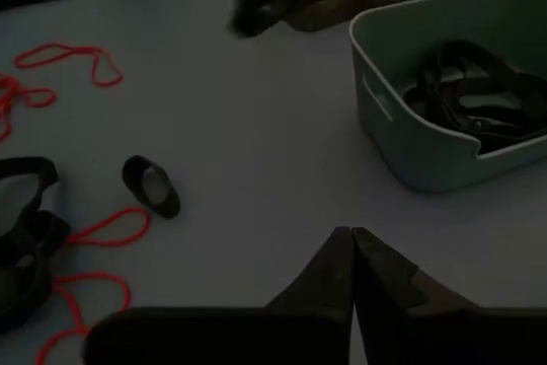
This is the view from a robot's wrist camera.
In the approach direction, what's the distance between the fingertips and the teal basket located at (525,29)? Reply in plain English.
The approach depth from the fingertips to the teal basket is about 239 mm.
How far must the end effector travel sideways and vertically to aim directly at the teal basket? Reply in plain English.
To center the teal basket on the tool axis, the gripper moves 178 mm right and 83 mm up.
